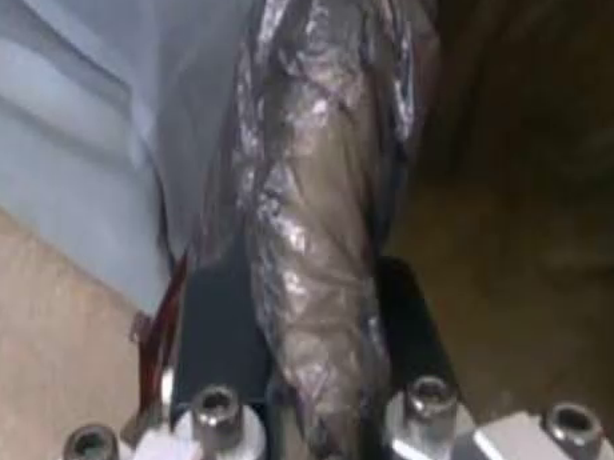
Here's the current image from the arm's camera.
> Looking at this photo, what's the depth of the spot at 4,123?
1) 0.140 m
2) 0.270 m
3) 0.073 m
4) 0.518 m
4) 0.518 m
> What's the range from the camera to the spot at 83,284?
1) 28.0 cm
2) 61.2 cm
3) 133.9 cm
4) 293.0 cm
2) 61.2 cm
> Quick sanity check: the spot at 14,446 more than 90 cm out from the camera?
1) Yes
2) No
2) No
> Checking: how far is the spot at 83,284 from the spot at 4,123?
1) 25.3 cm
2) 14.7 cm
2) 14.7 cm
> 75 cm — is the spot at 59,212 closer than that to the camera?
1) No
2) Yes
2) Yes
